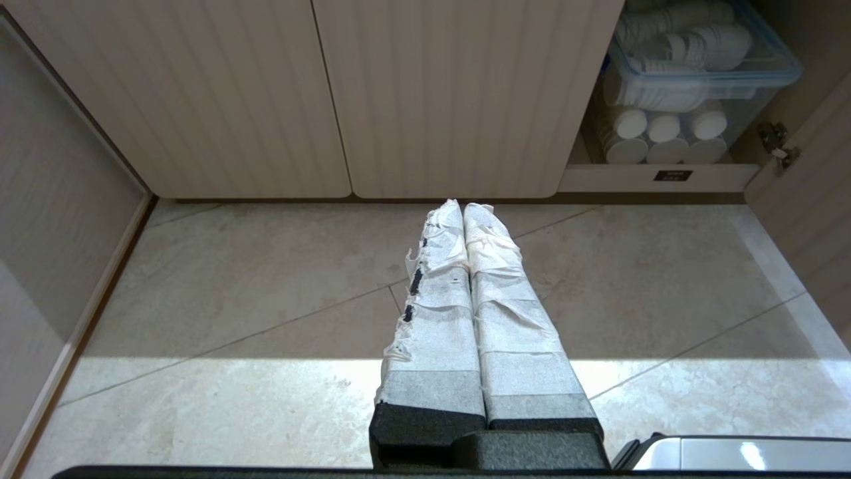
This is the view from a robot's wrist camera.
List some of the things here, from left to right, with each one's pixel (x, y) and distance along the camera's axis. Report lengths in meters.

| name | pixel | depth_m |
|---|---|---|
| beige wooden cabinet | [70, 209] | 0.768 |
| beige wooden cabinet | [203, 98] | 0.717 |
| beige wooden cabinet | [439, 98] | 0.720 |
| white paper cup | [613, 88] | 0.815 |
| white paper cup | [617, 150] | 0.896 |
| white paper cup | [628, 122] | 0.838 |
| white paper cup | [662, 127] | 0.846 |
| white paper cup | [673, 151] | 0.891 |
| white paper cup | [677, 46] | 0.807 |
| white paper cup | [709, 120] | 0.828 |
| white paper cup | [710, 151] | 0.889 |
| clear plastic storage container | [714, 65] | 0.854 |
| beige wooden cabinet | [805, 209] | 0.777 |

